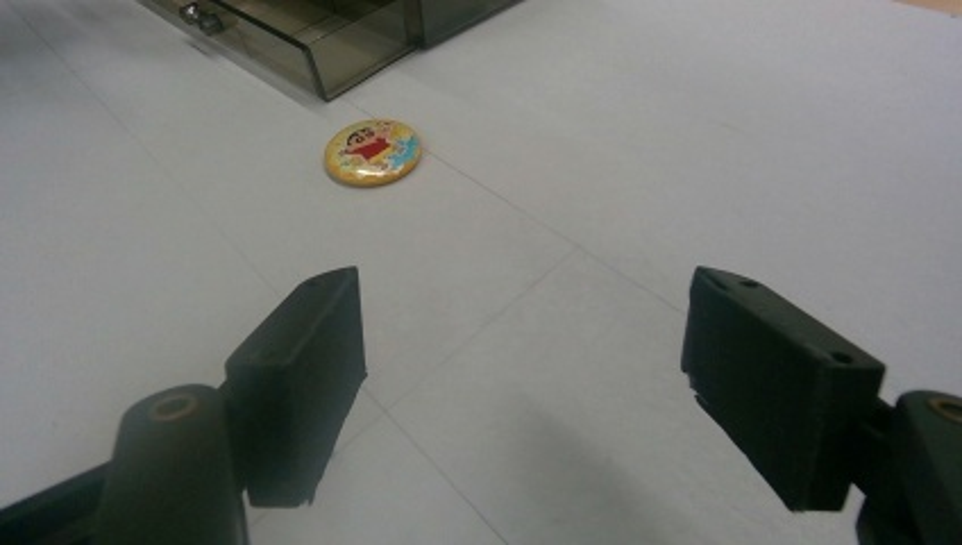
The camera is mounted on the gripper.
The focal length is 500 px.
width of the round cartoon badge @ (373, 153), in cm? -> 4.3
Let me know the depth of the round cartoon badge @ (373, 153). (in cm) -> 21.9
